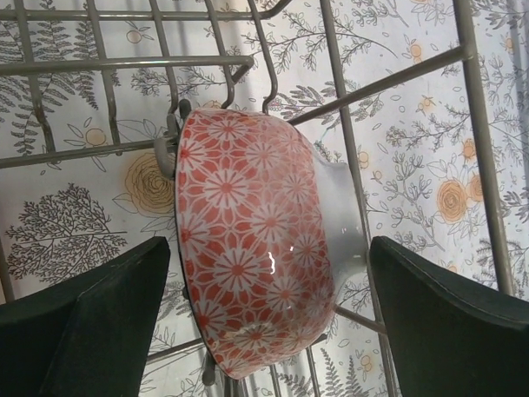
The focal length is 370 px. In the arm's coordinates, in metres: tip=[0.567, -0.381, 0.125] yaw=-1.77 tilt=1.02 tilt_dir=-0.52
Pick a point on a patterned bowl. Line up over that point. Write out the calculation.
Patterned bowl: at (271, 240)
Going straight down, the gripper lands at: (271, 239)
Offset right in the image ≈ -0.015 m
Offset up in the image ≈ 0.001 m
Image right, in the arm's axes = (cos(yaw), sin(yaw)) = (cos(-1.77), sin(-1.77)) = (-0.198, -0.980)
Image up, in the arm's axes = (-sin(yaw), cos(yaw)) = (0.980, -0.198)
Move = offset right × image right + offset up × image up = -0.015 × (-0.198, -0.980) + 0.001 × (0.980, -0.198) = (0.004, 0.015) m
Goal = tip + move = (0.567, -0.381) + (0.004, 0.015) = (0.571, -0.366) m
Distance to move = √(0.004² + 0.015²) = 0.016 m
Already lined up (within 0.02 m)? 0.016 < 0.02, so yes
